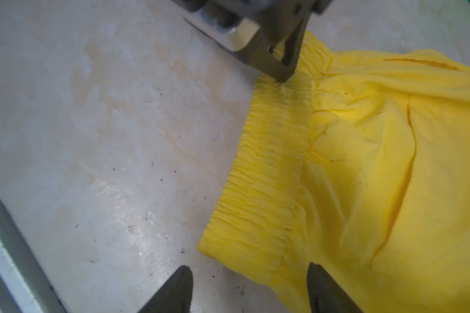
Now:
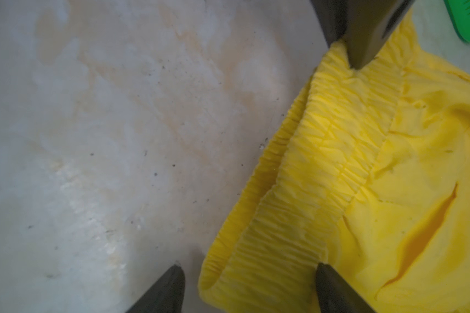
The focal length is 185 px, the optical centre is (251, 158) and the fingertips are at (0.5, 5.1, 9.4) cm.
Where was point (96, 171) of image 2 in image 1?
[118, 181]
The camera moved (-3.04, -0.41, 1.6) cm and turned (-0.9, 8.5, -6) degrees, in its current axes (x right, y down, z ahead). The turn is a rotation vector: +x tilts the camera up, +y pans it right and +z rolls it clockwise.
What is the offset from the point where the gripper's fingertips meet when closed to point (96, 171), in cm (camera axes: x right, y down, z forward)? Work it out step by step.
In image 1: (118, 181)
Lens distortion: small
Corrected for the turn = (118, 181) rotated by (0.9, -8.5, 6) degrees = (69, 163)
Disparity in x = 69 − 96 = -27 px
Pixels from centre = 69 − 251 = -182 px
Depth = (focal length × move right − pixels from centre × move ahead) / disparity = (185 × (-3.04) − (-182) × 1.6) / (-27) = (-562.4 − (-291.2)) / (-27) = -271.2 / (-27) = 10.0 cm
Right of the camera = (x − centre x) × depth / focal length = (96 − 251) × 10.0 / 185 = -8.4 cm
Down from the camera = (y − centre y) × depth / focal length = (171 − 158) × 10.0 / 185 = 0.7 cm
From the fingertips = (right, down, depth) − fingertips = (-8.4, 0.7, 10.0) − (0.5, 5.1, 9.4) = (-8.9, -4.4, 0.6) cm
Is that point where the fingertips would close? no
